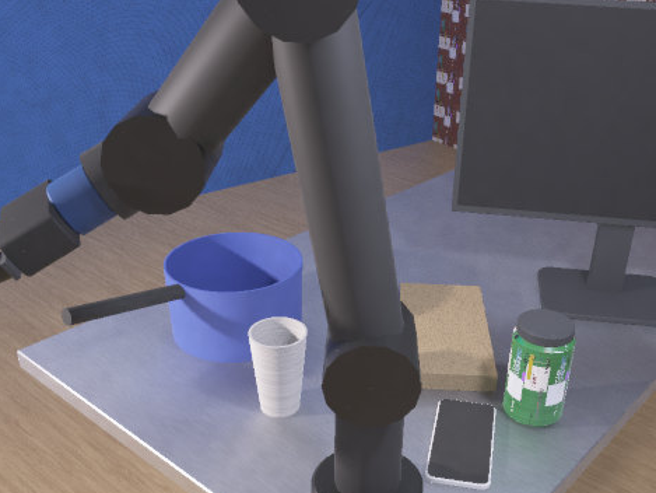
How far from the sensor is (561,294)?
124.4 cm

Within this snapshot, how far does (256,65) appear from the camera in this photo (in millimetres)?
622

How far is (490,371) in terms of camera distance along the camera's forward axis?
1.01 metres

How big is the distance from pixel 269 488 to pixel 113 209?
1.181 ft

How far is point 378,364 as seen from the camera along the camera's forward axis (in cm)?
68.6

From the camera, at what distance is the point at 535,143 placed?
1165 millimetres

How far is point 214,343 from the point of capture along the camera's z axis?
1.07 m

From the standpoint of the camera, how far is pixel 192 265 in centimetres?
119.2

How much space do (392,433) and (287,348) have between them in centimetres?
21.0

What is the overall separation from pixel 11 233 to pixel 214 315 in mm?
385

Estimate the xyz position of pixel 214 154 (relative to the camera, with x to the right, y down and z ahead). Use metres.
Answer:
(-0.107, -0.086, 0.733)

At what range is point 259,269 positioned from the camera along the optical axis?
1.23 meters

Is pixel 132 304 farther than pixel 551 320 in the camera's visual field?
Yes

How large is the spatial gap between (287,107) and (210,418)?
0.49 m

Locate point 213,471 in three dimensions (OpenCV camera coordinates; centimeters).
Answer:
(-13.4, 26.2, 87.8)

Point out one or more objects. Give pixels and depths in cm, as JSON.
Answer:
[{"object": "box", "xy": [451, 336], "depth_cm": 109.1}, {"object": "monitor", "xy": [644, 126], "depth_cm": 112.2}, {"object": "phone", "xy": [462, 444], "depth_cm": 90.3}, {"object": "pot", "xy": [217, 314], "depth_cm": 104.6}]

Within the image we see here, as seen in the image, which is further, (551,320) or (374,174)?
(551,320)
